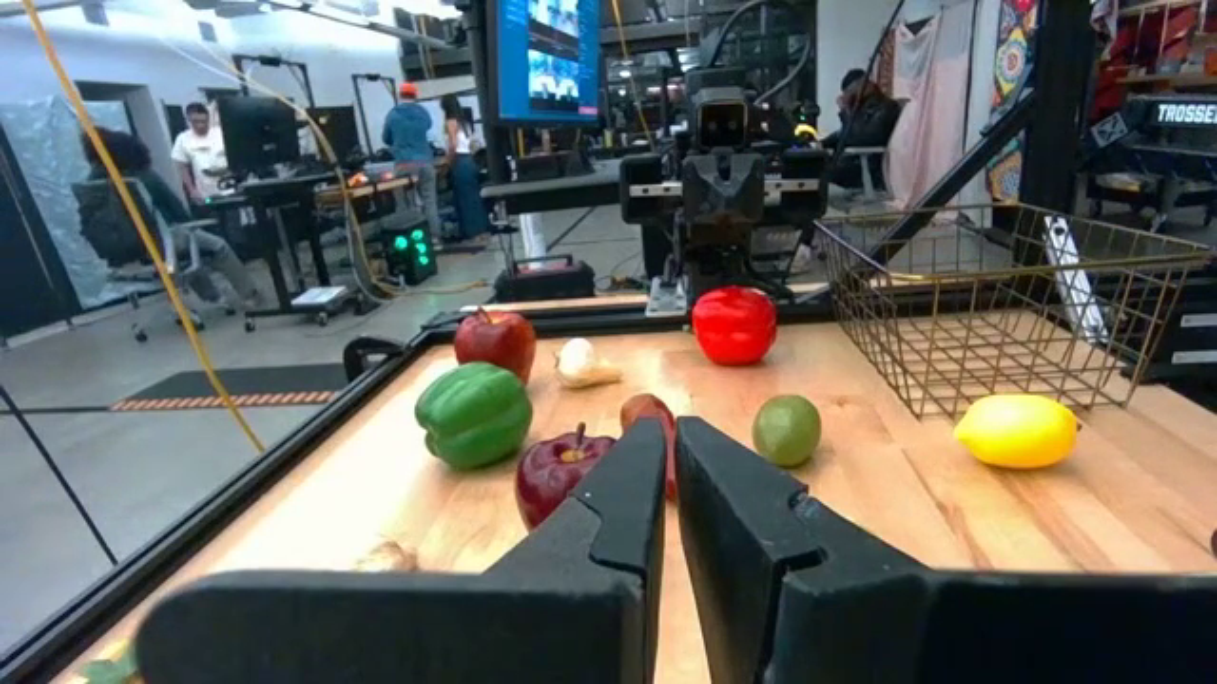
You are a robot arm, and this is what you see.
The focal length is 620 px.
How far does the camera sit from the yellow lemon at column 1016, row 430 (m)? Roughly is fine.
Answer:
0.40 metres
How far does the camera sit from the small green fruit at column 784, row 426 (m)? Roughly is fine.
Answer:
0.44 metres
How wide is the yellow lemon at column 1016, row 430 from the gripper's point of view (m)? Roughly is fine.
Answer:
0.05 metres
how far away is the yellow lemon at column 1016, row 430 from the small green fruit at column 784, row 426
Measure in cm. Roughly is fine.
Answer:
15 centimetres
